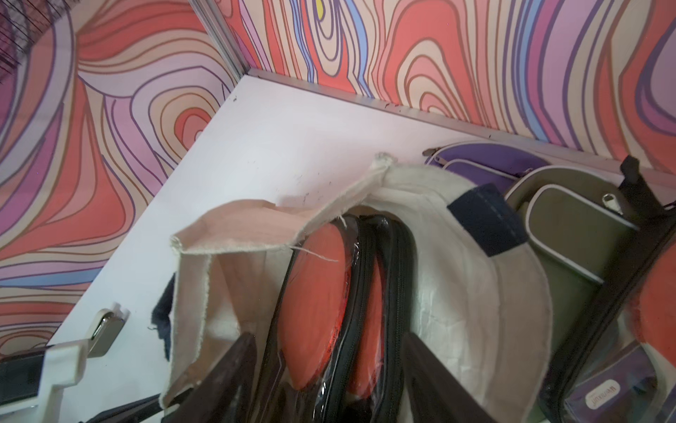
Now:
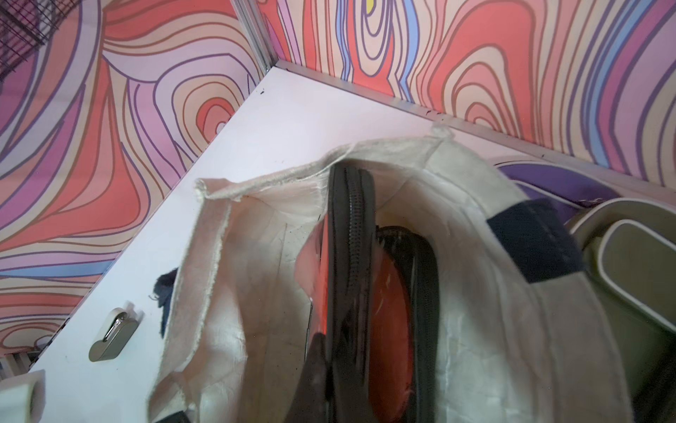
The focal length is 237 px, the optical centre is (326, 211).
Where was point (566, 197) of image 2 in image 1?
[505, 171]
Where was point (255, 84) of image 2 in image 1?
[229, 91]
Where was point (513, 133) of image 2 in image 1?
[463, 117]
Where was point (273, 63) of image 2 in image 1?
[245, 72]
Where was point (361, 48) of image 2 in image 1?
[320, 51]
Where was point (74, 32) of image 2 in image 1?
[50, 56]
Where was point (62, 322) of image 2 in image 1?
[55, 329]
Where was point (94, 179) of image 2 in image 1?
[78, 190]
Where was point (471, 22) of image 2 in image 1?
[407, 19]
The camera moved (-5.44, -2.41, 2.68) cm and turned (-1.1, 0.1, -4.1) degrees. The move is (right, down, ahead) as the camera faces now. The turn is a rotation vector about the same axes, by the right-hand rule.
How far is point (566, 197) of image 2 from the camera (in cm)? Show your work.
Match in image 1: (505, 171)
Lens distortion: small
With the camera's turn undone = (505, 171) rotated by (1.1, -0.1, 4.1) degrees = (507, 179)
Shift in x = 507 - 566 = -59 px
Pixels from centre = 507 - 326 = 181 px
Depth = (focal length · move right - pixels from centre · move ahead) / shift = (237 · (-5.44) - 181 · 2.68) / (-59) = (-1289.28 - 485.08) / (-59) = -1774.36 / (-59) = 30.1 cm
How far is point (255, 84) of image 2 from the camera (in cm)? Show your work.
Match in image 1: (229, 91)
Lens distortion: small, but non-square pixels can throw off triangulation
Depth by eye ≈ 59.5 cm
